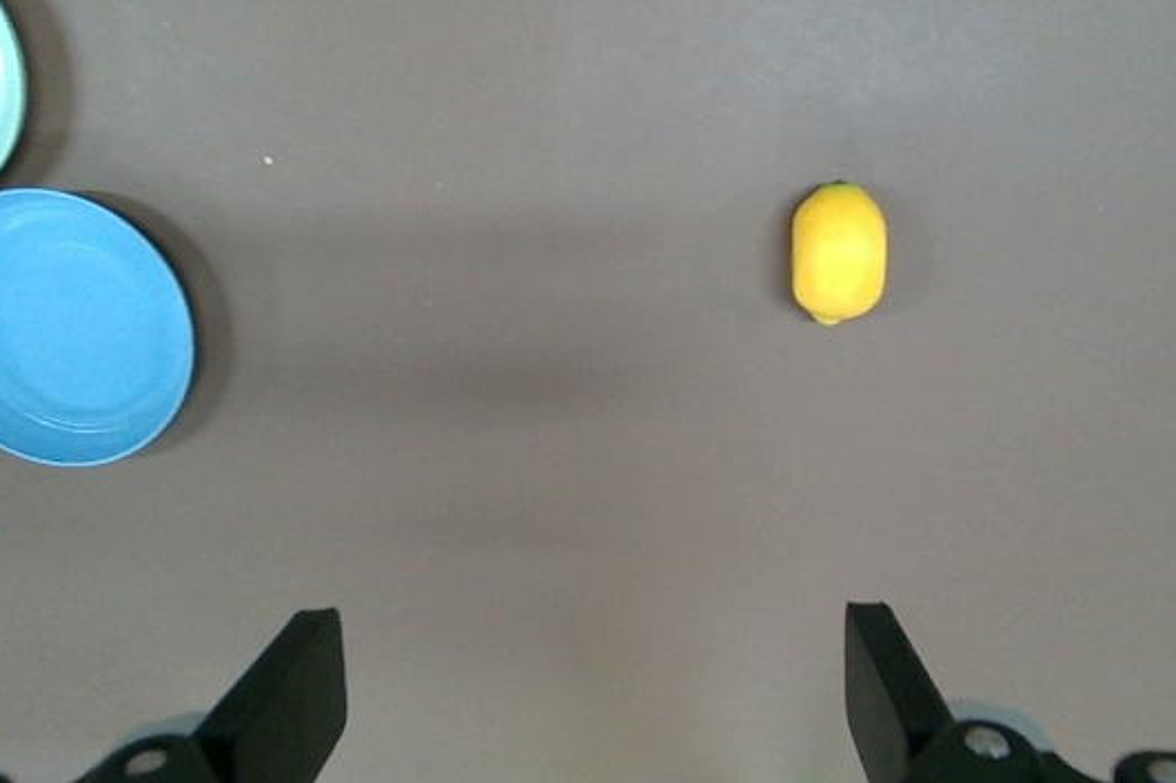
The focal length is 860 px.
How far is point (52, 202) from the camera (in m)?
0.568
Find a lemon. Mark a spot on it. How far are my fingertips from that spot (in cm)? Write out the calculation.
Where the fingertips would meet: pixel (594, 622), depth: about 16.4 cm
Lemon: pixel (839, 227), depth: about 51.9 cm
Forward = object depth - fingertip depth = 51.9 - 16.4 = 35.5 cm
Right of the fingertips: about 12.5 cm
Down from the fingertips: about -10.9 cm
Total distance = sqrt(forward^2 + right^2 + down^2) = sqrt(35.5^2 + 12.5^2 + (-10.9)^2) = 39.2 cm
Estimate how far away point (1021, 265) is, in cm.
57.2
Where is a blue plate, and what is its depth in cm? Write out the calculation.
Pixel: (61, 311)
Edge pixels: (65, 194), (65, 464)
Span in the image = 464 - 194 = 270 px
Physical span: about 19.2 cm
Depth = focal length * physical span / span in the image = 860 * 19.2 / 270 = 61.2 cm
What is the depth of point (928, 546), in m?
0.619
